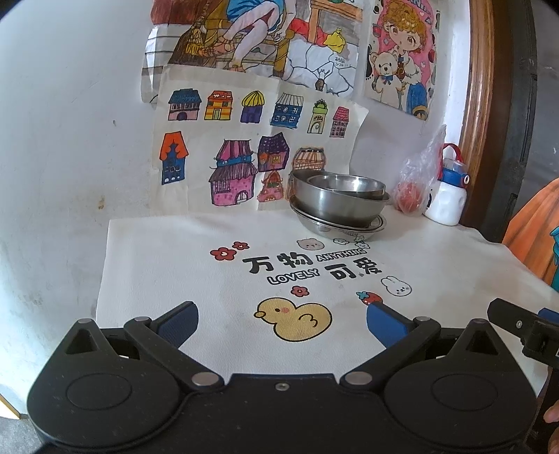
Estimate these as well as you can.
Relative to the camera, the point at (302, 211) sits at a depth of 15 in.
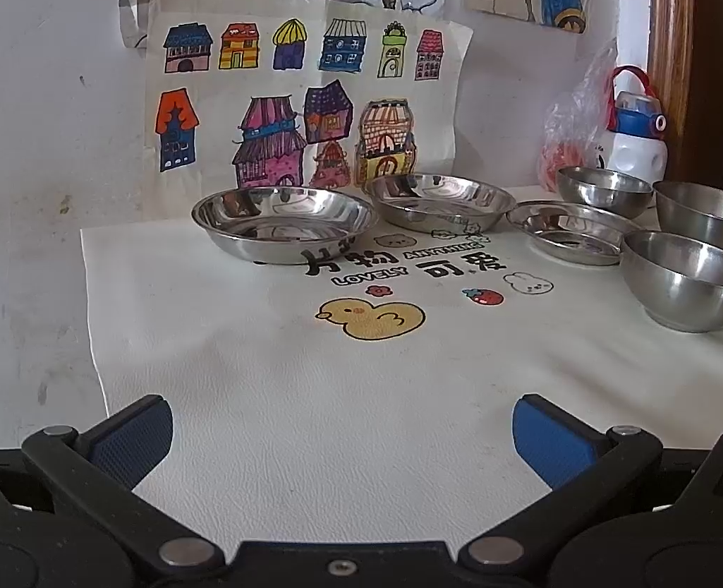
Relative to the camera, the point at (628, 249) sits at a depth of 14 in.
